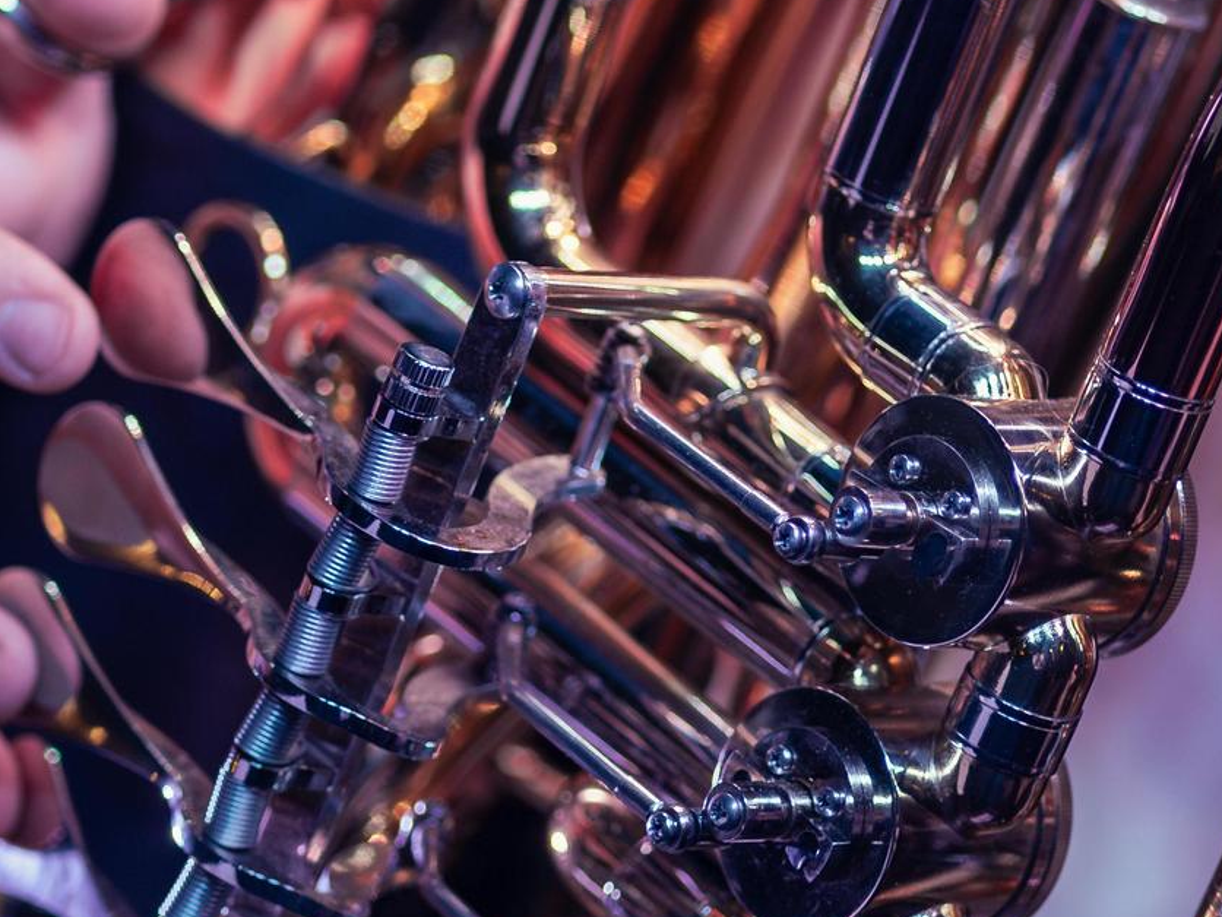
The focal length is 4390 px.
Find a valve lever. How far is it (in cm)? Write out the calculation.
Position in the image: (141, 519)
Edge pixels: (48, 440), (271, 638)
Span in pixels = sqrt((271 - 48)^2 + (638 - 440)^2) = 298 px
Actual span ≈ 4.7 cm
Distance = focal length * actual span / span in pixels = 4390 * 4.7 / 298 = 69.2 cm
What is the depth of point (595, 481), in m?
0.61
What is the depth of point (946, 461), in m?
0.57
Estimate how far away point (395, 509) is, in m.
0.60
